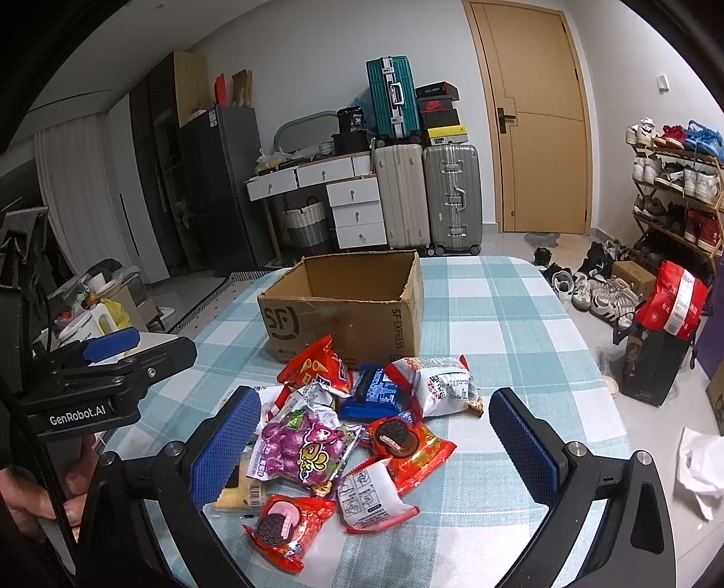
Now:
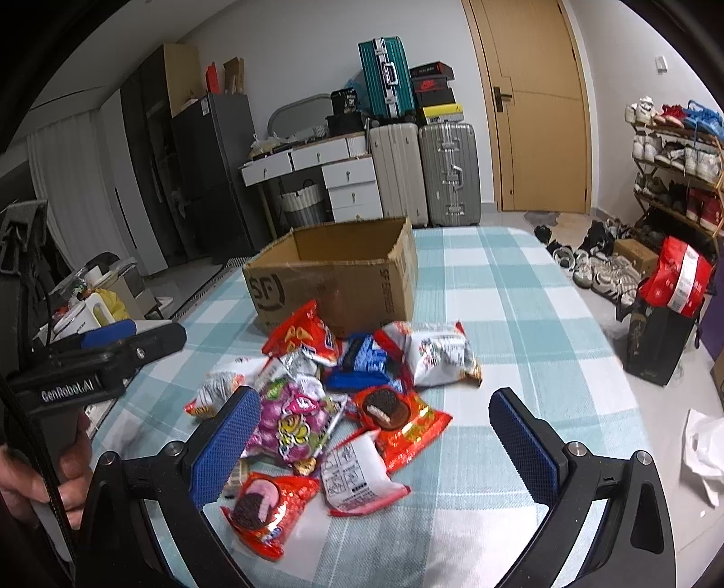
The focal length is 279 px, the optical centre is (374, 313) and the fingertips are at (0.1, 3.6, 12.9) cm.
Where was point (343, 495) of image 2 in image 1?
[359, 515]
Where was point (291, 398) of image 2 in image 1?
[311, 429]
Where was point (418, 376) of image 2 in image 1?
[426, 409]
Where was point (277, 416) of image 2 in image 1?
[299, 445]
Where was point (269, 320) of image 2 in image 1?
[281, 348]
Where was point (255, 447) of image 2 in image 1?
[277, 472]
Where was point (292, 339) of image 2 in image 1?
[307, 371]
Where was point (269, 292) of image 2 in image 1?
[283, 323]
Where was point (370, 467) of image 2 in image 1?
[384, 490]
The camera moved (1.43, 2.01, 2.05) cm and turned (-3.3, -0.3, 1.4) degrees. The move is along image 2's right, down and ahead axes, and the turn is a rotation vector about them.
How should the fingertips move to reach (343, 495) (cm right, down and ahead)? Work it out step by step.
Same point in image 1: (359, 515)
Lens distortion: too large to triangulate
Depth by eye ≈ 15.8 cm
Right of the camera ≈ -2.1 cm
Down from the camera ≈ 12.3 cm
From the fingertips = (right, down, depth) − fingertips = (-2.1, 12.3, 15.8) − (0.1, 3.6, 12.9) = (-2.2, 8.7, 2.9) cm
Would the fingertips close on that exact spot? no
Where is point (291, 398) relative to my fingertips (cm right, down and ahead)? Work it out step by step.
Same point in image 1: (311, 429)
Lens distortion: small
Without the rotation = (311, 429) rotated by (3.3, 0.3, -1.4) degrees = (316, 412)
Disparity in x = 316 − 291 = 25 px
Pixels from centre = 316 − 374 = -58 px
Depth = (focal length × move right − pixels from centre × move ahead) ÷ disparity = (279 × 1.43 − (-58) × 2.05) ÷ 25 = (398.97 − (-118.9)) ÷ 25 = 517.87 ÷ 25 = 20.7 cm
Right of the camera ≈ -6.6 cm
Down from the camera ≈ 6.8 cm
From the fingertips = (right, down, depth) − fingertips = (-6.6, 6.8, 20.7) − (0.1, 3.6, 12.9) = (-6.7, 3.2, 7.8) cm
Would the fingertips close on that exact spot? no
